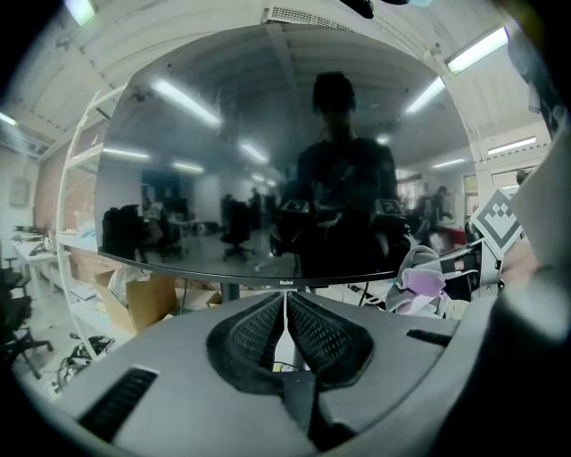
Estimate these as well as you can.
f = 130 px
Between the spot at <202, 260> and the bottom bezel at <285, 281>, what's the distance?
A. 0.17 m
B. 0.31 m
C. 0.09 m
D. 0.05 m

A

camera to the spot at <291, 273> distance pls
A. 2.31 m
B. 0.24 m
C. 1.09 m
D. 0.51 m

B

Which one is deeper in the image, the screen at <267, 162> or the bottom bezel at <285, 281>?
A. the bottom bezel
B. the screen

A

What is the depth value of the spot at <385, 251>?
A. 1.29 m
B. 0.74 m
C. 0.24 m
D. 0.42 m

C

